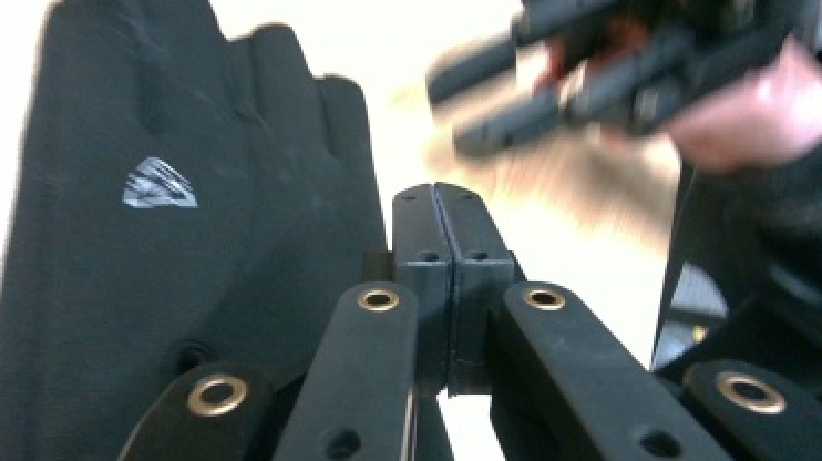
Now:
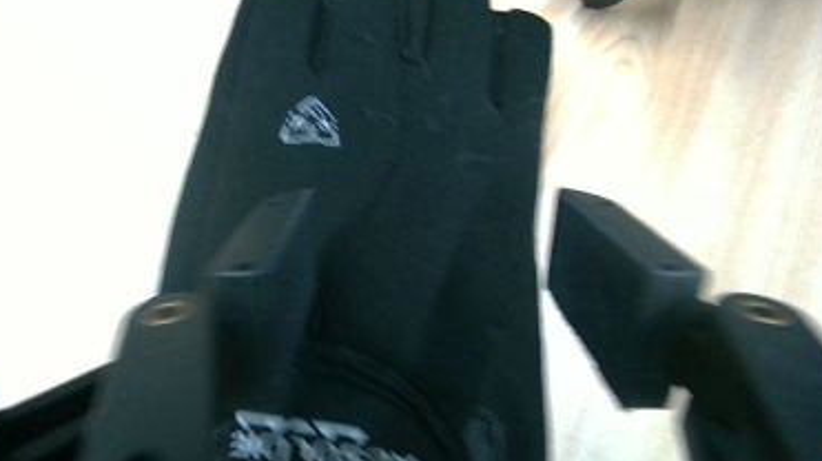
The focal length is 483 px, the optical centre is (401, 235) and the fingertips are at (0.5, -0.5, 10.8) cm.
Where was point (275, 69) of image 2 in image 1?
[104, 132]
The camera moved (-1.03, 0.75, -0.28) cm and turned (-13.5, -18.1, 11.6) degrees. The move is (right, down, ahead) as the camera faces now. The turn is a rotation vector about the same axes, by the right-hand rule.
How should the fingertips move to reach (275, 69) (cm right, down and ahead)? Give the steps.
Same point in image 1: (104, 132)
Lens distortion: too large to triangulate
Estimated depth ≈ 16.5 cm
Right of the camera = (x - centre x) * depth / focal length = (275 - 401) * 16.5 / 483 = -4.3 cm
Down from the camera = (y - centre y) * depth / focal length = (69 - 235) * 16.5 / 483 = -5.7 cm
From the fingertips = (right, down, depth) - fingertips = (-4.3, -5.7, 16.5) - (0.5, -0.5, 10.8) = (-4.8, -5.2, 5.7) cm
Between the fingers? no
